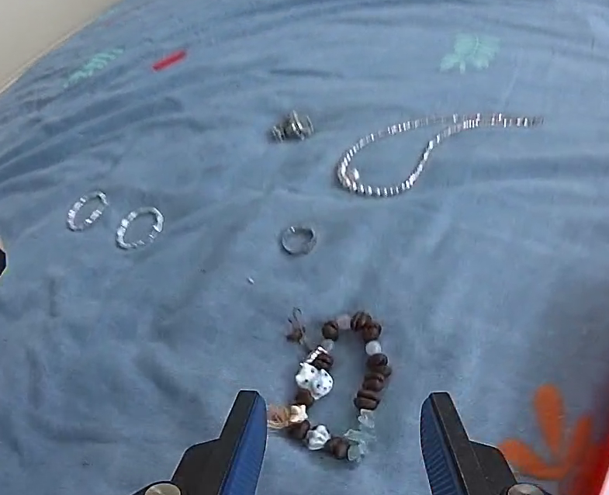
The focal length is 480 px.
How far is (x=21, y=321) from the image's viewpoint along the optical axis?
31.4cm

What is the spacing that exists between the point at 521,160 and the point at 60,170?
0.414 metres

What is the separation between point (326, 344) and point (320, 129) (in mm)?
199

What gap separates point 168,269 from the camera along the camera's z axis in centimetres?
30.9

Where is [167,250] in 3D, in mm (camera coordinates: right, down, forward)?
(-94, 2, 322)

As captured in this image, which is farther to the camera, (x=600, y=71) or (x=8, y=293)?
(x=600, y=71)

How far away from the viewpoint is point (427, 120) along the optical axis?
362mm

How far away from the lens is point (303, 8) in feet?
1.916

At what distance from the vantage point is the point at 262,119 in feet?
1.327

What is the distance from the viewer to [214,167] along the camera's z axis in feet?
1.210

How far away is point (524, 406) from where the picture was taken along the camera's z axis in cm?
19.7

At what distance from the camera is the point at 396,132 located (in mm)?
357

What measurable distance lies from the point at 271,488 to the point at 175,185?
247 millimetres

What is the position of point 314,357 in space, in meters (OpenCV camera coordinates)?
(0.005, 0.055, 0.236)

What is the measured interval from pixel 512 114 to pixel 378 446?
284mm

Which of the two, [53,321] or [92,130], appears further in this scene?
[92,130]

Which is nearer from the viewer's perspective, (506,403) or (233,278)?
(506,403)
